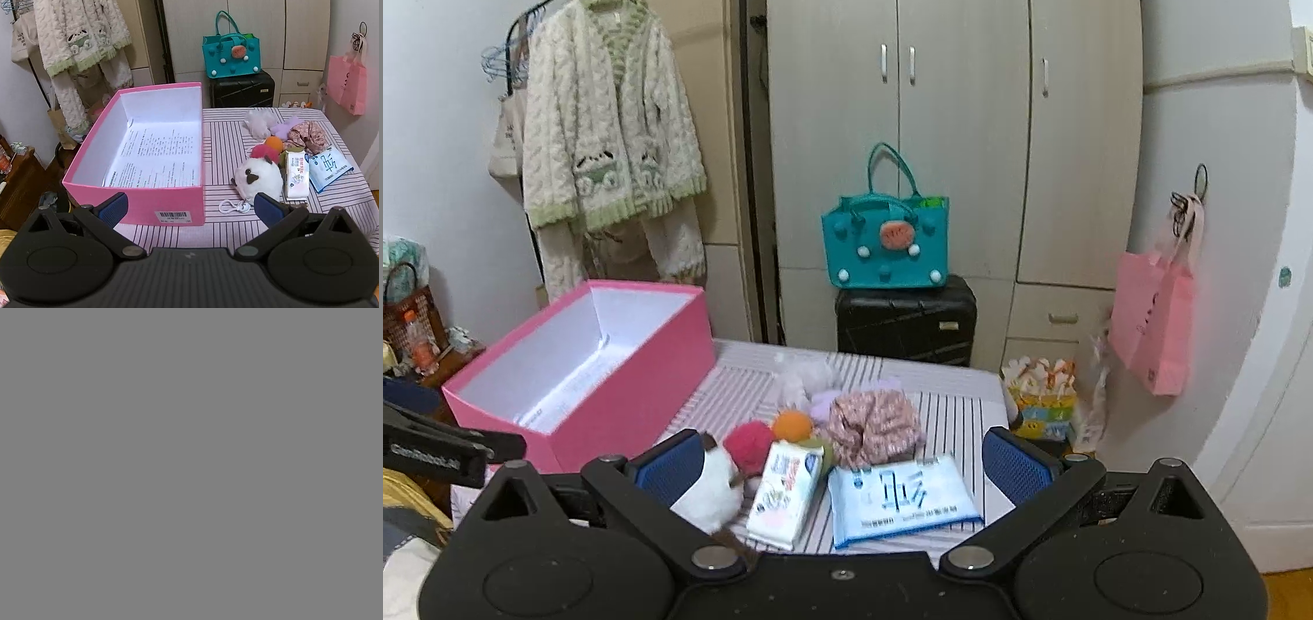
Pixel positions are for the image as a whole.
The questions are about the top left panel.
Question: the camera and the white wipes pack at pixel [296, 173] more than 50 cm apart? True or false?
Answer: False.

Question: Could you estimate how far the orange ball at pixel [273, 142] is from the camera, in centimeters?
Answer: 37.5 cm.

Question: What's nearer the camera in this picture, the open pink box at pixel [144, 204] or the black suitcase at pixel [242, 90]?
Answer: The open pink box.

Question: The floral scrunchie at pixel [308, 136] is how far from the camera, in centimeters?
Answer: 35.1 cm.

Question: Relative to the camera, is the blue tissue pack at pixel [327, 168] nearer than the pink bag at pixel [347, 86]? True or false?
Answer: True.

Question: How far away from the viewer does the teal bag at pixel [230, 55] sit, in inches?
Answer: 34.8 in.

